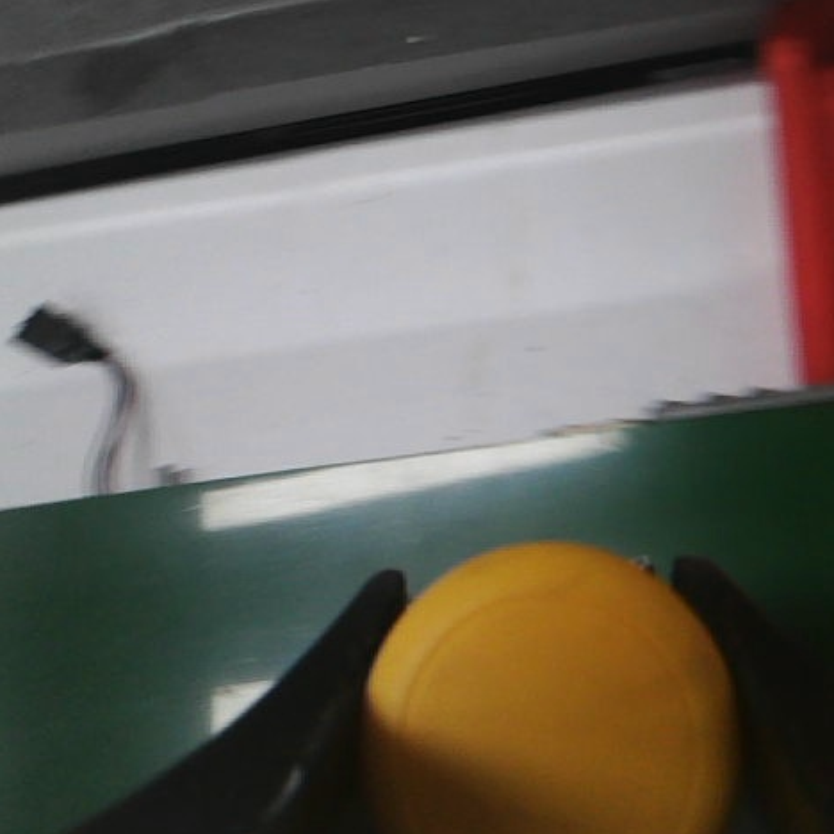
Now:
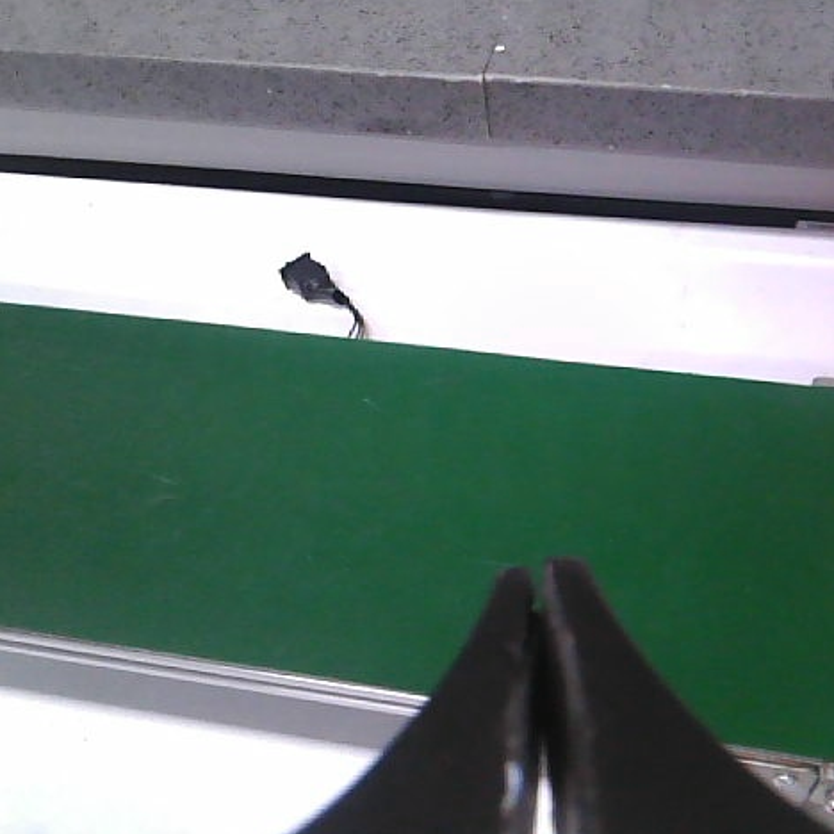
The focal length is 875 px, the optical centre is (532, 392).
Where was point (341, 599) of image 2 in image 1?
out of view
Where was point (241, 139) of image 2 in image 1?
out of view
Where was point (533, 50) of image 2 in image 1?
out of view
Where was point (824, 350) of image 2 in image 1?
[687, 269]
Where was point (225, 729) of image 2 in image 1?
out of view
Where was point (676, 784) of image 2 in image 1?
on the gripper
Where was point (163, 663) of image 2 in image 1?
out of view
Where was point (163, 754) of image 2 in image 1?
out of view
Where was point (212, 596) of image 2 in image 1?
out of view
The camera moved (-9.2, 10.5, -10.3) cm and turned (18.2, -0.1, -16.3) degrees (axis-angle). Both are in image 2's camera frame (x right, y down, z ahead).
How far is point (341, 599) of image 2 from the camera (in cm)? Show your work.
Same point in image 1: out of view, so can't triangulate
Depth by eye ≈ 31.0 cm
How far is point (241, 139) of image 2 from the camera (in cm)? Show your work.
Same point in image 1: out of view, so can't triangulate
Depth by eye ≈ 53.6 cm
